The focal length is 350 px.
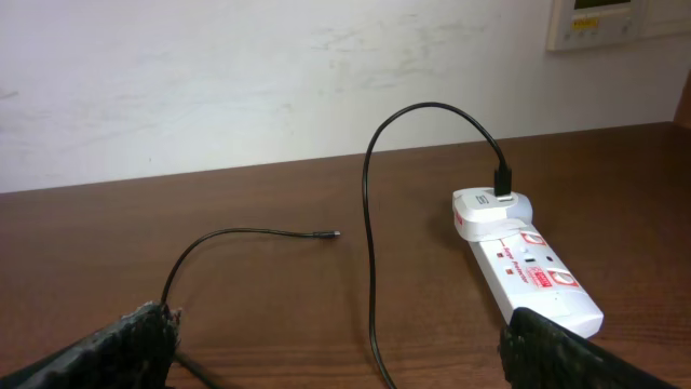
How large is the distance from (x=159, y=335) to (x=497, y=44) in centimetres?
60.3

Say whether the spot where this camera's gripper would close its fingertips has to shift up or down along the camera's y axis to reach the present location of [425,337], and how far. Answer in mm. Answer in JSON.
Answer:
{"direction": "down", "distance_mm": 82}

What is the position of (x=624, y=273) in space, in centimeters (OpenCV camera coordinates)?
(25.9, 7.4, 31.9)

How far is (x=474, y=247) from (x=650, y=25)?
488 millimetres

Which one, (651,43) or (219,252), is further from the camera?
(651,43)

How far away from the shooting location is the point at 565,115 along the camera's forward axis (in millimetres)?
600

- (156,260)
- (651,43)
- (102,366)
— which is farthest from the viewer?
(651,43)

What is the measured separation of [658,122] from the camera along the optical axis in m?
0.610

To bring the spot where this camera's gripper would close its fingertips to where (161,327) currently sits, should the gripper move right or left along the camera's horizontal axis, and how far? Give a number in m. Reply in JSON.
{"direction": "left", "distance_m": 0.046}

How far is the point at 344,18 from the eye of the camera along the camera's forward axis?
52.4 cm

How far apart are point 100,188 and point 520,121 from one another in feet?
2.464

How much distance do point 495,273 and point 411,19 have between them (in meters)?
0.400

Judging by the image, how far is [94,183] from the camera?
645mm

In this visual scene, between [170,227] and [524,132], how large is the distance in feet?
1.944

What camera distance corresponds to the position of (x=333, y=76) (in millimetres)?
563

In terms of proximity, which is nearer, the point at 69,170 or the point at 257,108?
the point at 257,108

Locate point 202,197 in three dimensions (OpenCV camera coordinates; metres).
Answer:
(-0.219, 0.006, 0.549)

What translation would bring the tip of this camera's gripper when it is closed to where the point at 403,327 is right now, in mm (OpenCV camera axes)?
(52, 78, 200)

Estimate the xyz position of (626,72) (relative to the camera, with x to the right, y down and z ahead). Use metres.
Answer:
(0.465, -0.197, 0.568)

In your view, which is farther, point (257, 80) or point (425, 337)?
point (257, 80)

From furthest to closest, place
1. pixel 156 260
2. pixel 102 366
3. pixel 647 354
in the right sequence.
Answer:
1. pixel 156 260
2. pixel 647 354
3. pixel 102 366

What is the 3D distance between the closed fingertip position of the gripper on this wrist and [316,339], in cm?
22.0

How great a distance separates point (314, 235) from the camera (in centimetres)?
42.1

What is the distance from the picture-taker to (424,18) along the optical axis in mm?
526

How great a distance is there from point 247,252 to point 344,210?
0.135m

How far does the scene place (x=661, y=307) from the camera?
284mm

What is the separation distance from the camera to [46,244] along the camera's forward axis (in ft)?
1.564
